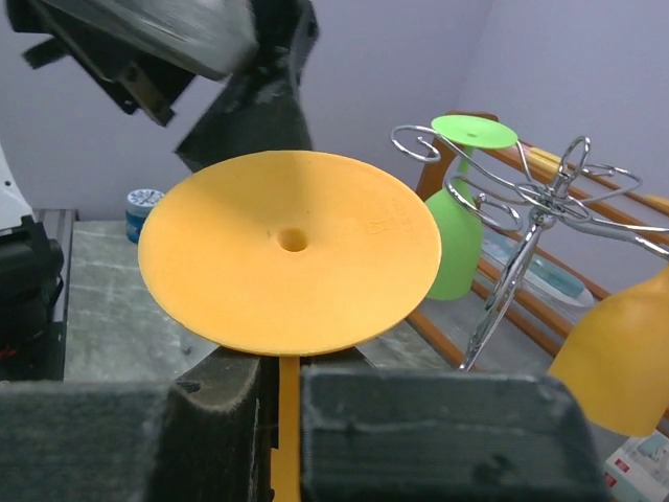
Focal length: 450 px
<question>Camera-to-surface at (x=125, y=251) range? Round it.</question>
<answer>approx. 69 centimeters</answer>
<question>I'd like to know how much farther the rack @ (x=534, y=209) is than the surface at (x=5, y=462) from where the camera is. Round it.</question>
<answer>approx. 31 centimeters</answer>
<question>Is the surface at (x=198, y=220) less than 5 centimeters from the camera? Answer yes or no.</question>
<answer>no</answer>
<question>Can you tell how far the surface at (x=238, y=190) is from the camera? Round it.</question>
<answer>approx. 12 centimeters</answer>
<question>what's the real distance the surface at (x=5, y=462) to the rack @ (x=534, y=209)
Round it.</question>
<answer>approx. 35 centimeters</answer>
